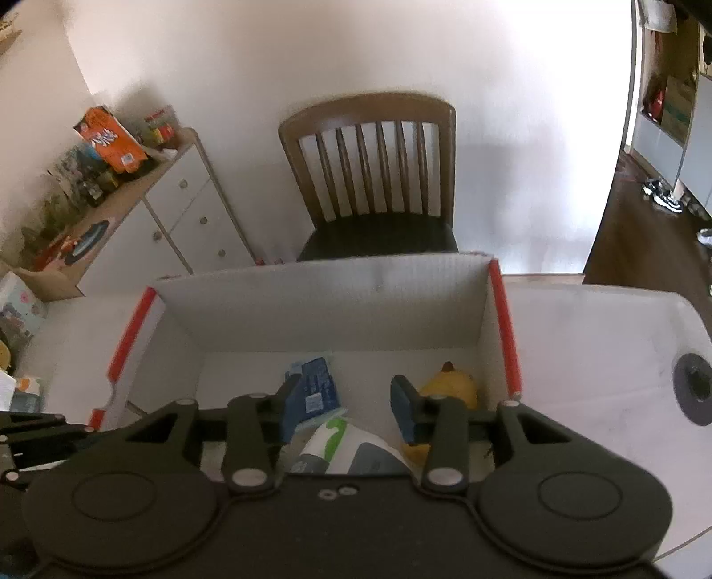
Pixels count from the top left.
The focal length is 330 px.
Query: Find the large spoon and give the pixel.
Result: No large spoon visible
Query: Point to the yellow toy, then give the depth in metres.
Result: (454, 385), 0.218 m
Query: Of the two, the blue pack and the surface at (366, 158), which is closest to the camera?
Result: blue pack
